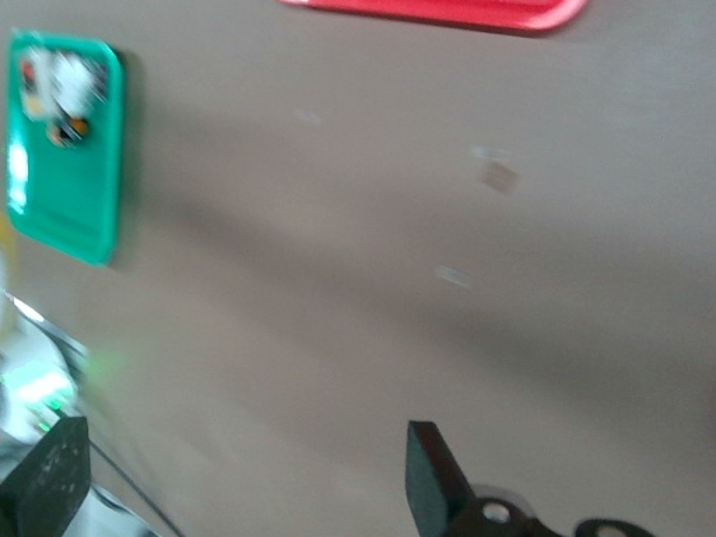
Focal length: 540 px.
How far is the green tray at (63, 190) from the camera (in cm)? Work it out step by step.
True size ≈ 33.4 cm
Edge pixels: (60, 249), (68, 37)
Size in the image = √((68 − 60)² + (249 − 37)²) = 212 px
Depth = focal length × true size / size in the image = 540 × 33.4 / 212 = 85.1 cm
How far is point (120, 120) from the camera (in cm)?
79.1
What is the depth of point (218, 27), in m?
0.681
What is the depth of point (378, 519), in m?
0.671
